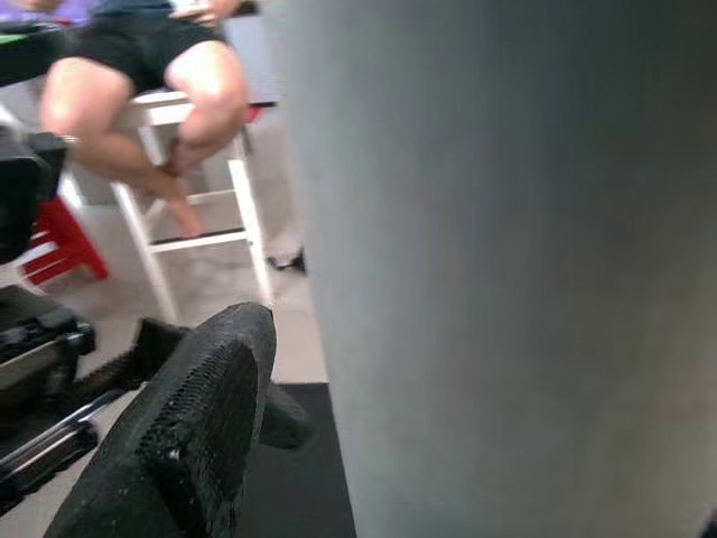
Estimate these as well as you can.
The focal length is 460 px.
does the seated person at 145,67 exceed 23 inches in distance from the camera Yes.
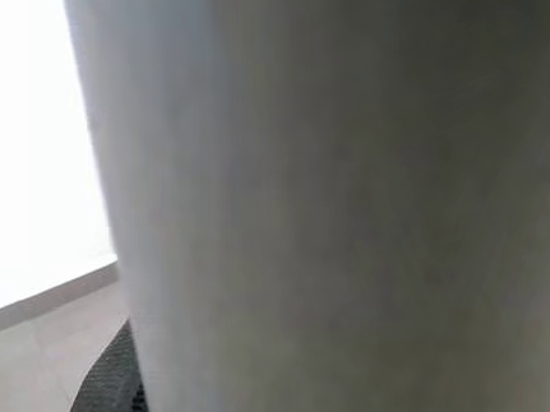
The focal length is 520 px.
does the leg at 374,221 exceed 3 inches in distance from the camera No.
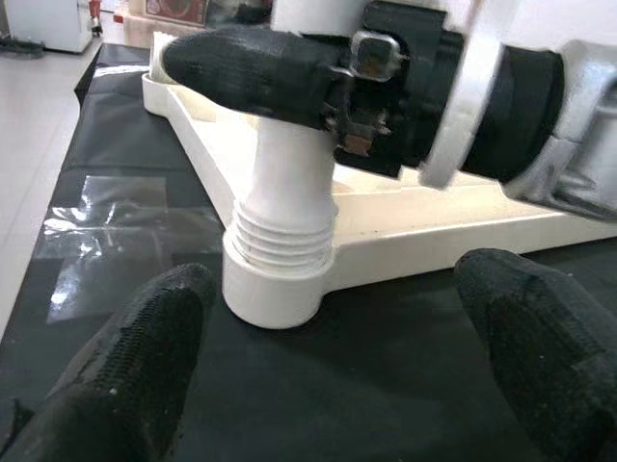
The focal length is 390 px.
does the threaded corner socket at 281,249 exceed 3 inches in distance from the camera Yes.
